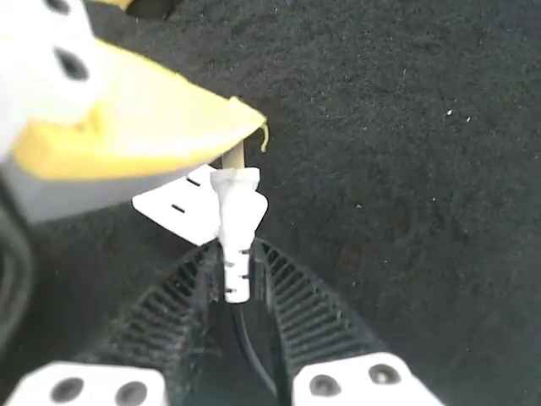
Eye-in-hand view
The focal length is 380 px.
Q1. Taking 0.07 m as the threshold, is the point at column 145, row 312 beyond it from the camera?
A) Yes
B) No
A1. A

